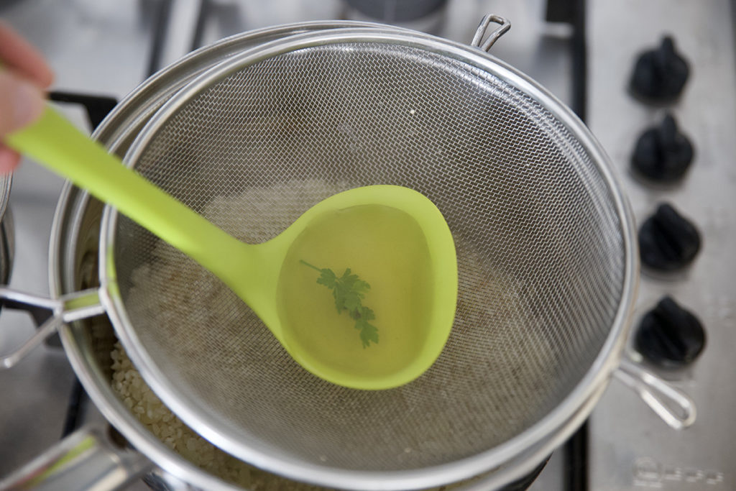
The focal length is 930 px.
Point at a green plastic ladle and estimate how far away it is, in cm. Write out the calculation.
Location: (247, 257)
Edge pixels: (4, 139), (450, 323)
Span in the image = √((450 − 4)² + (323 − 139)²) = 482 px
Physical span ≈ 20.3 cm
Distance from the camera = focal length × physical span / span in the image = 930 × 20.3 / 482 = 39.2 cm
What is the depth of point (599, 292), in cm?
38.4
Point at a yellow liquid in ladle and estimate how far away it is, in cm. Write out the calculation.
Location: (388, 293)
Edge pixels: (338, 369), (380, 206)
Span in the image = √((380 − 338)² + (369 − 206)²) = 168 px
Physical span ≈ 7.7 cm
Distance from the camera = focal length × physical span / span in the image = 930 × 7.7 / 168 = 42.6 cm
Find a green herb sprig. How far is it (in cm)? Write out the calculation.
Location: (349, 300)
Edge pixels: (302, 259), (377, 341)
Span in the image = √((377 − 302)² + (341 − 259)²) = 111 px
Physical span ≈ 5.0 cm
Distance from the camera = focal length × physical span / span in the image = 930 × 5.0 / 111 = 41.9 cm
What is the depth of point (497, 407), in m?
0.399
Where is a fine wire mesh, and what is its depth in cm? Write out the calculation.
Location: (368, 141)
Edge pixels: (118, 222), (622, 274)
Span in the image = √((622 − 118)² + (274 − 222)²) = 507 px
Physical span ≈ 22.6 cm
Distance from the camera = focal length × physical span / span in the image = 930 × 22.6 / 507 = 41.5 cm
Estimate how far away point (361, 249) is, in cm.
43.1
